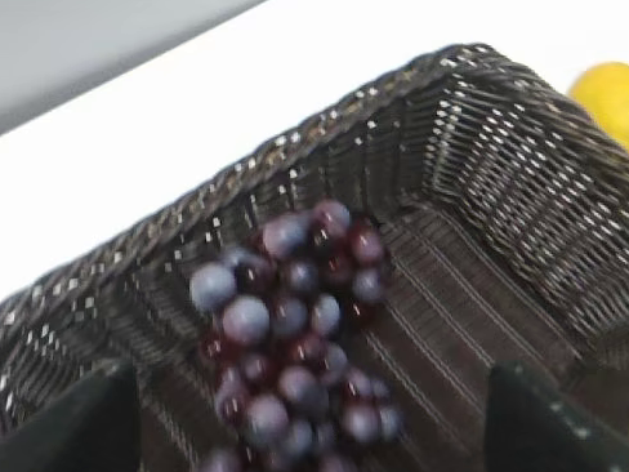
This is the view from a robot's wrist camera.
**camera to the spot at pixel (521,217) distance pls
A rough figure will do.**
12 in

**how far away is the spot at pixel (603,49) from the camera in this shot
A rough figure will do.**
17 in

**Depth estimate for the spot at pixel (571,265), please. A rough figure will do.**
12 in

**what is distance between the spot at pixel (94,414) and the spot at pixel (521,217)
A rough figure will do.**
10 in

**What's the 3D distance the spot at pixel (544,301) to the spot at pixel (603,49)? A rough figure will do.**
8 in

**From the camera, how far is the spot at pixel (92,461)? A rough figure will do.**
4 in

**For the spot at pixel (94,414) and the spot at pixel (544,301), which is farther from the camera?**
The spot at pixel (544,301)

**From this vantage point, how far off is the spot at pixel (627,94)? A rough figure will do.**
13 in

